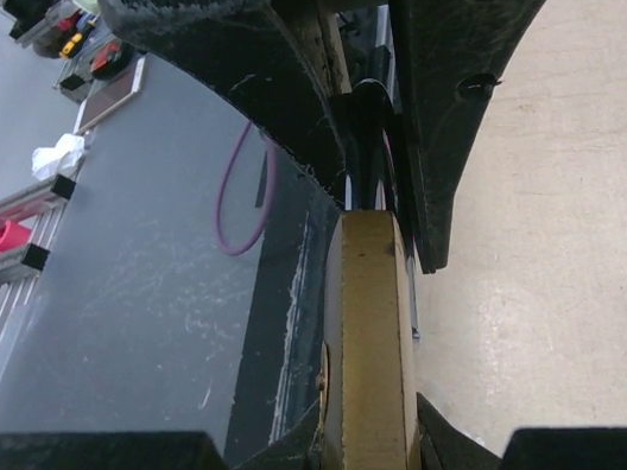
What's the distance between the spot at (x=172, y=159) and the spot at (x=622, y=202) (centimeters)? Close to 45.2 centimeters.
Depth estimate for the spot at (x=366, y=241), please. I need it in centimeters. 8.0 centimeters from the camera.
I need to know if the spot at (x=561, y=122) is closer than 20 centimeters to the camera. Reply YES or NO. NO
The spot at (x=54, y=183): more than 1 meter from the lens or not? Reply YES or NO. NO
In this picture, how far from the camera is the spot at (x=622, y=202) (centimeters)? It's roughly 26.7 centimeters from the lens.
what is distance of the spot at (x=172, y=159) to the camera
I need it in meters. Maybe 0.578 meters.
